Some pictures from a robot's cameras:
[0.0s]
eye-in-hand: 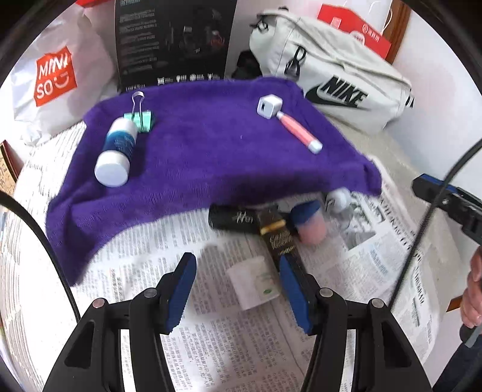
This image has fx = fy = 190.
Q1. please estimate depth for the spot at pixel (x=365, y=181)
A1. ~196 mm.

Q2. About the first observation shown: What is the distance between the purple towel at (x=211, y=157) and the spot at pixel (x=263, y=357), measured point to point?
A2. ~195 mm.

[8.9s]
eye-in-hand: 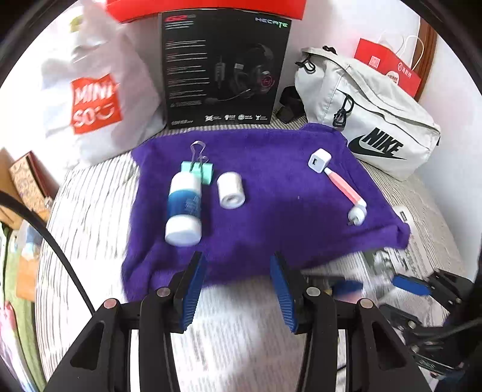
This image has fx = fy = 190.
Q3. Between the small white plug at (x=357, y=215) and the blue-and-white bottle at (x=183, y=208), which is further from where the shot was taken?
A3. The small white plug.

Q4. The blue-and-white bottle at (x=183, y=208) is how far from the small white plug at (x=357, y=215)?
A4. ~216 mm.

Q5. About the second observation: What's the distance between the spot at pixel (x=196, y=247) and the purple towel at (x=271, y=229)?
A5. ~87 mm.

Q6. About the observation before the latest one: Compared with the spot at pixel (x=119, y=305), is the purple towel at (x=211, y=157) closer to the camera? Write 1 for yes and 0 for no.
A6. 0

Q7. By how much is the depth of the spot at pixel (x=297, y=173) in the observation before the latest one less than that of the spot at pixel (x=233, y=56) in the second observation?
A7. 71 mm.

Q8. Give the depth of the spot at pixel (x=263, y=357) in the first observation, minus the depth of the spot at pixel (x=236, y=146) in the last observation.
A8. -171 mm.

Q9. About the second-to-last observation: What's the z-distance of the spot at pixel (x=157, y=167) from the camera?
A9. ~177 mm.

